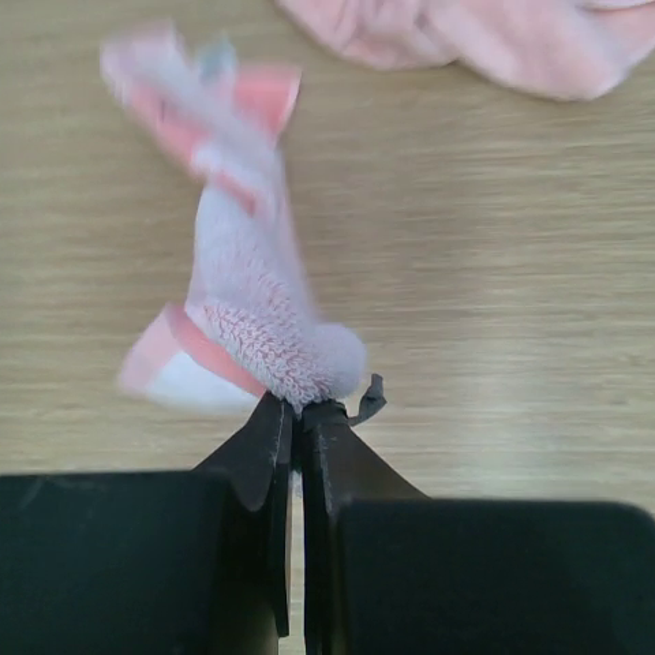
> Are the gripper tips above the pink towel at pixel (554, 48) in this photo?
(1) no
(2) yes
1
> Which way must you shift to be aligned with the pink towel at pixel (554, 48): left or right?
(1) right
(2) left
1
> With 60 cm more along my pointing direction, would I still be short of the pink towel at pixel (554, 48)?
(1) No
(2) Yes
1
